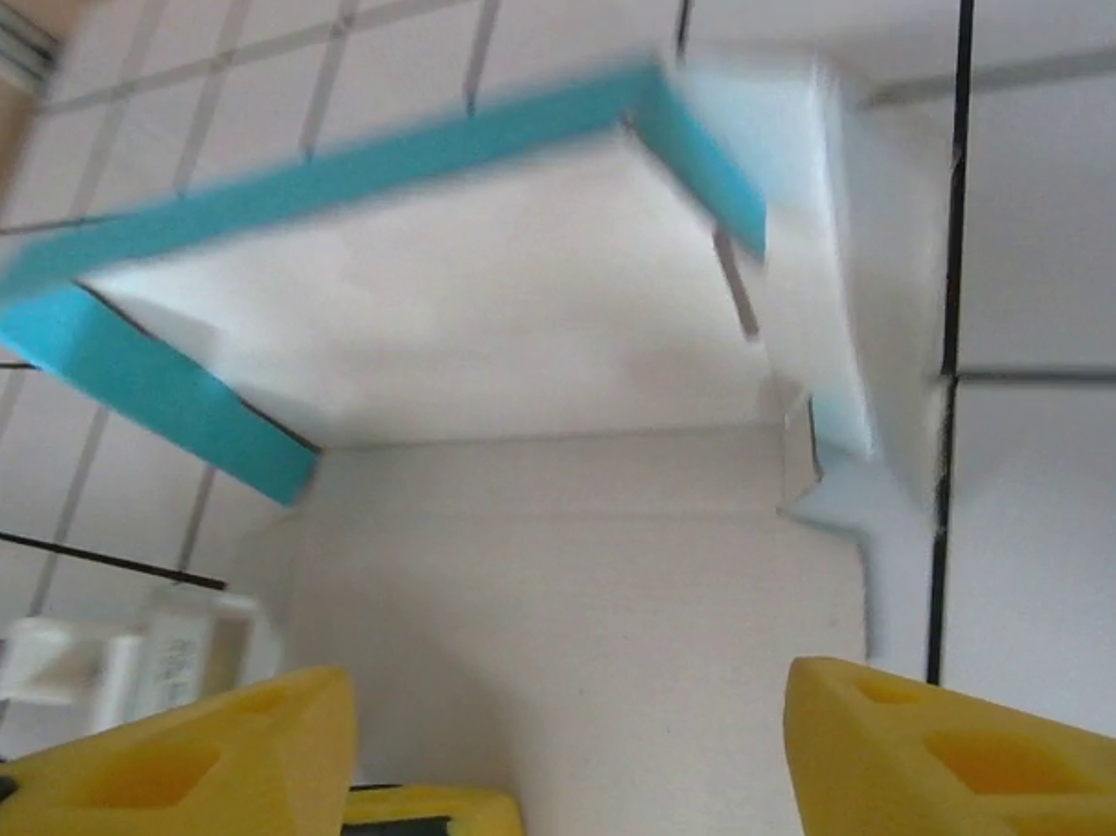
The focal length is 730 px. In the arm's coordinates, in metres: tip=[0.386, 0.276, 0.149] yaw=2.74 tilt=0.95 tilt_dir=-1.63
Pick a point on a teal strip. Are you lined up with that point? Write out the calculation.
Teal strip: at (61, 329)
Where the gripper would land if it went straight down: (768, 720)
Offset right in the image ≈ -0.170 m
Offset up in the image ≈ 0.111 m
Image right, in the arm's axes = (cos(yaw), sin(yaw)) = (cos(2.74), sin(2.74)) = (-0.920, 0.391)
Image up, in the arm's axes = (-sin(yaw), cos(yaw)) = (-0.391, -0.920)
Move = offset right × image right + offset up × image up = -0.170 × (-0.920, 0.391) + 0.111 × (-0.391, -0.920) = (0.113, -0.169) m
New position = tip + move = (0.386, 0.276) + (0.113, -0.169) = (0.499, 0.107) m
Distance to move = √(0.113² + (-0.169)²) = 0.203 m
Lined up (within 0.02 m)? 0.203 ≥ 0.02, so no
